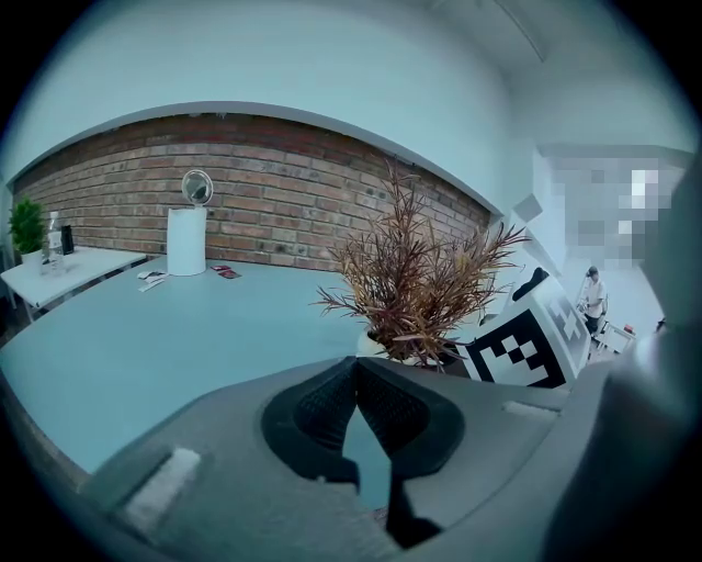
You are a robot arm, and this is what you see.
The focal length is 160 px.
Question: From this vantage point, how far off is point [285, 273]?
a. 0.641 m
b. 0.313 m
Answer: a.

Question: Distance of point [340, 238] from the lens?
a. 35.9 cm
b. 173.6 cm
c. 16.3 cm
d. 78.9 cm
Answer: d.

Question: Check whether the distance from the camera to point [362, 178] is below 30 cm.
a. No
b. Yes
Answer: a.

